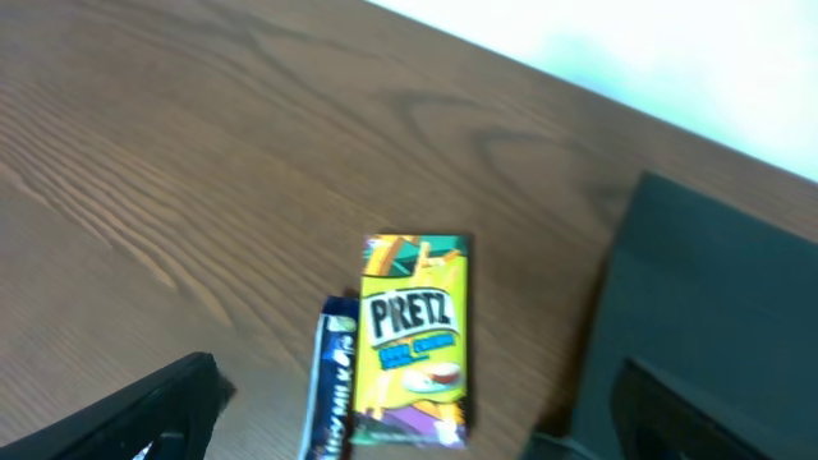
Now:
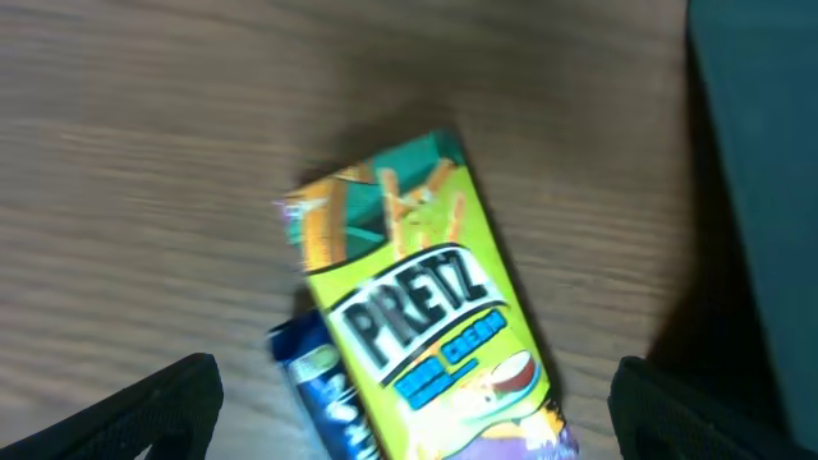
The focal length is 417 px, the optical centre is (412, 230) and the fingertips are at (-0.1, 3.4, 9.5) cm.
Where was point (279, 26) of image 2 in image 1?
[406, 165]
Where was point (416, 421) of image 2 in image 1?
[380, 376]
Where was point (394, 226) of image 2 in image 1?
[417, 270]
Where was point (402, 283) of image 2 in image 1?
[408, 299]
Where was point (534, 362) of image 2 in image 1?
[460, 374]
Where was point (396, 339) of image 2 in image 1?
[392, 326]
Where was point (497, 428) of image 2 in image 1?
[423, 403]
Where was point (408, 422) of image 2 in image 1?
[376, 375]
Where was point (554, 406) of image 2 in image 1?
[462, 408]
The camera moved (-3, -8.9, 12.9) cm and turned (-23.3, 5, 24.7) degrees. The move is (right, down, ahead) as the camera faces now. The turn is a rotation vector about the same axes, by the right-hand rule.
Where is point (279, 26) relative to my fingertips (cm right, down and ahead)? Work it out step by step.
In image 1: (406, 165)
Lens distortion: small
Without the rotation = (406, 165) rotated by (23.3, -5, -24.7) degrees = (294, -8)
Shift in y = -8 - 26 = -34 px
Pixels from centre = -8 - 230 = -238 px
Depth = (focal length * move down - pixels from centre * move ahead) / shift = (417 * (-8.9) - (-238) * 12.9) / (-34) = (-3711.3 - (-3070.2)) / (-34) = -641.1 / (-34) = 18.9 cm
Right of the camera = (x - centre x) * depth / focal length = (279 - 412) * 18.9 / 417 = -6.0 cm
Down from the camera = (y - centre y) * depth / focal length = (26 - 230) * 18.9 / 417 = -9.2 cm
Offset = (right, down, depth) - fingertips = (-6.0, -9.2, 18.9) - (-0.1, 3.4, 9.5) = (-5.9, -12.6, 9.4) cm
Would the fingertips close on that exact spot? no
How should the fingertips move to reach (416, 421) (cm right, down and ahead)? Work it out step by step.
In image 1: (380, 376)
Lens distortion: small
Without the rotation = (380, 376) rotated by (23.3, -5, -24.7) degrees = (372, 214)
Shift in y = 214 - 421 = -207 px
Pixels from centre = 214 - 230 = -16 px
Depth = (focal length * move down - pixels from centre * move ahead) / shift = (417 * (-8.9) - (-16) * 12.9) / (-207) = (-3711.3 - (-206.4)) / (-207) = -3504.9 / (-207) = 16.9 cm
Right of the camera = (x - centre x) * depth / focal length = (416 - 412) * 16.9 / 417 = 0.2 cm
Down from the camera = (y - centre y) * depth / focal length = (421 - 230) * 16.9 / 417 = 7.7 cm
Offset = (right, down, depth) - fingertips = (0.2, 7.7, 16.9) - (-0.1, 3.4, 9.5) = (0.3, 4.3, 7.4) cm
Would the fingertips close on that exact spot? no
